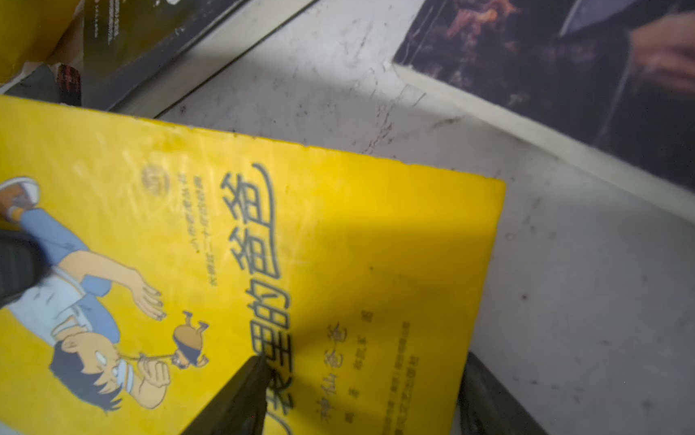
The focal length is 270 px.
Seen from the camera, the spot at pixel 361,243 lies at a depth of 2.9 inches.
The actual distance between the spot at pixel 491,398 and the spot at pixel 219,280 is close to 3.3 inches.
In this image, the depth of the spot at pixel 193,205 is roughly 3.4 inches.
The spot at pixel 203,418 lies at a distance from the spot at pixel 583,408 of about 4.2 inches.
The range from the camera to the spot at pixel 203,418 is 2.7 inches.
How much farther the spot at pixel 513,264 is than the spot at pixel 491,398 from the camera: 0.8 inches.
